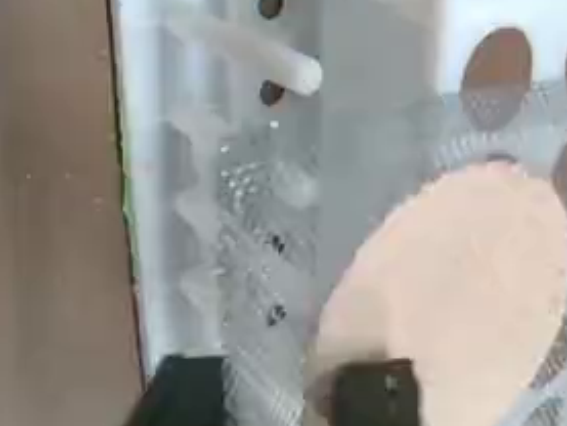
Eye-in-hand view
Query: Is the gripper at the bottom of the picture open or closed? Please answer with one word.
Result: Open
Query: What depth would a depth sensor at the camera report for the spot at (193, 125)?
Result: 22.6 centimeters from the camera.
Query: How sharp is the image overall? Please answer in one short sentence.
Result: The image is rather blurry and lacks fine detail.
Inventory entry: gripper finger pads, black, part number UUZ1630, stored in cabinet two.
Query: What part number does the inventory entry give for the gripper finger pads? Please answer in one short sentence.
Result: The part number given is UUZ1630.
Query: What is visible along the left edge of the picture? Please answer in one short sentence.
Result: A plain brown surface is visible along the left edge.
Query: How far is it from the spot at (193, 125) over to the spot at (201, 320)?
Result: They're about 7.0 centimeters apart.
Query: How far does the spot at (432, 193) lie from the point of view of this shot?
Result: The spot at (432, 193) sits about 16.4 centimeters away.
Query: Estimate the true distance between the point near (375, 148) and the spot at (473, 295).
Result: I'd say 4.5 centimeters.
